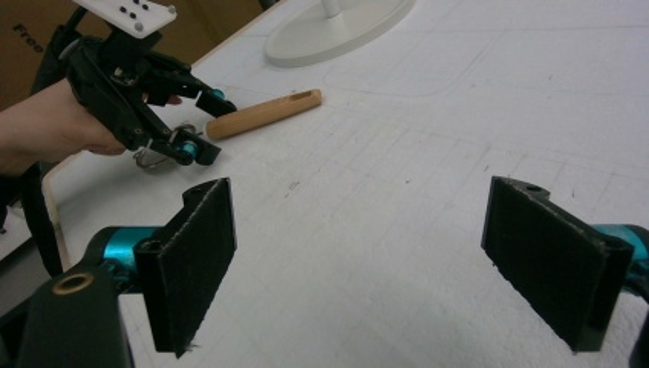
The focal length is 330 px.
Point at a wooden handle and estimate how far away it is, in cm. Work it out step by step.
Position in the image: (262, 114)
Opposite edges: (205, 132), (321, 95)
Size in the image = sqrt((321 - 205)^2 + (132 - 95)^2) = 122 px
True size: about 12.0 cm
Depth = focal length * true size / size in the image = 330 * 12.0 / 122 = 32.5 cm
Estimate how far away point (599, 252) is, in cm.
6.2
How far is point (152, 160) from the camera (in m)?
0.366
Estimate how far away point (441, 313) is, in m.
0.143
